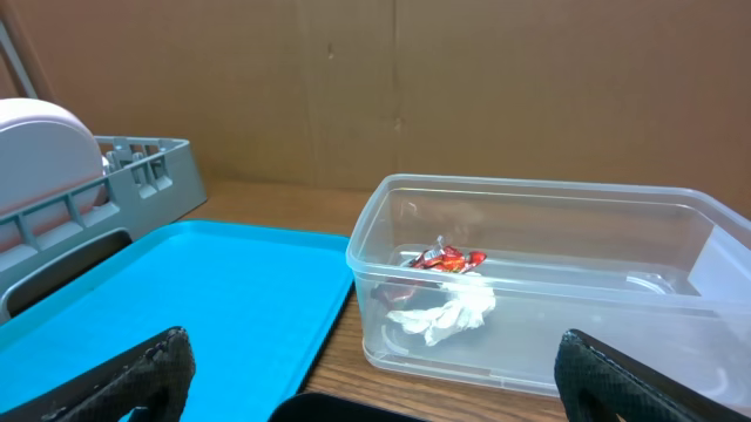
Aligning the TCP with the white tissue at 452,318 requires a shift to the right.
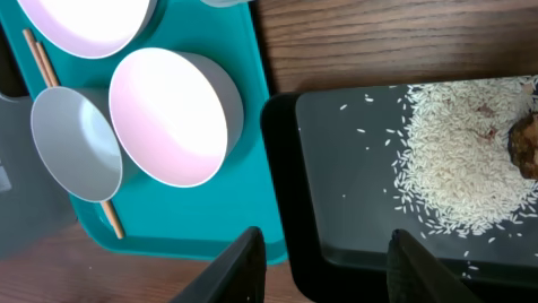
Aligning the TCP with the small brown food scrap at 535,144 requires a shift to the right.
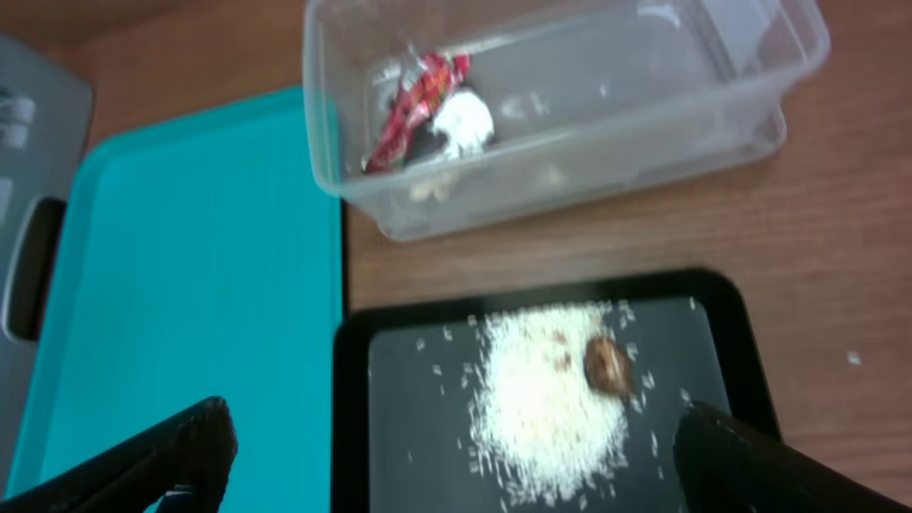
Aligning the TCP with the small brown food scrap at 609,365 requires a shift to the right.
